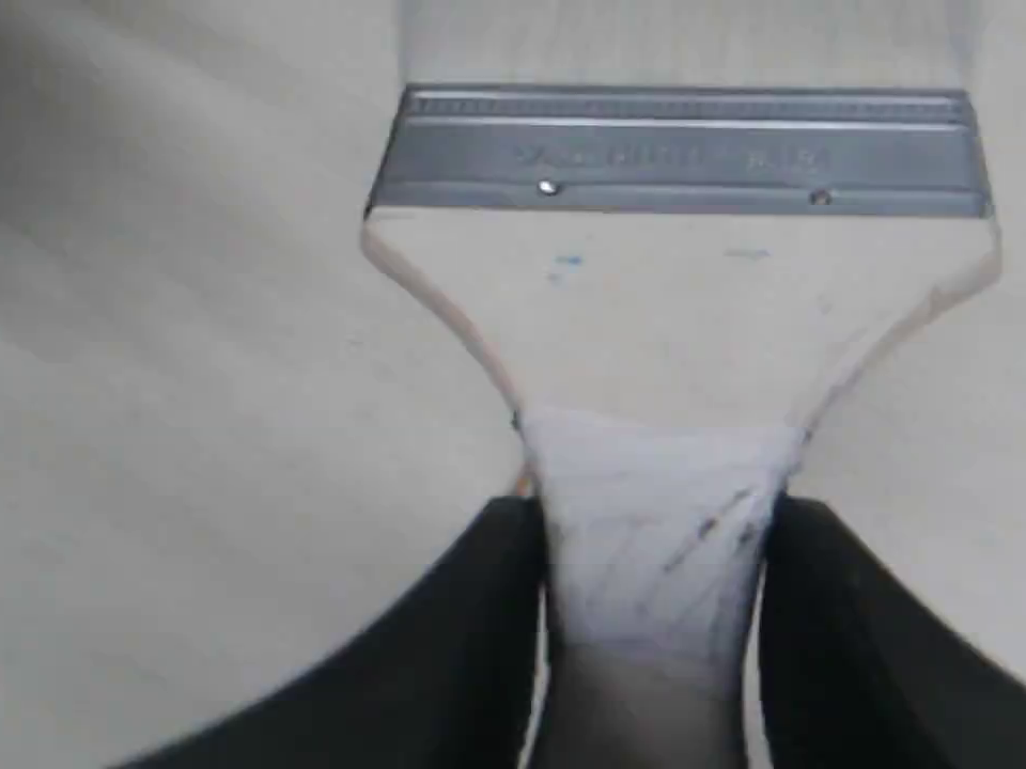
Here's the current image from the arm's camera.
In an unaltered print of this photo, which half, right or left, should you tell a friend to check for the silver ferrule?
right
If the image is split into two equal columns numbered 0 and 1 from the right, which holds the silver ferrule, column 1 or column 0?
column 0
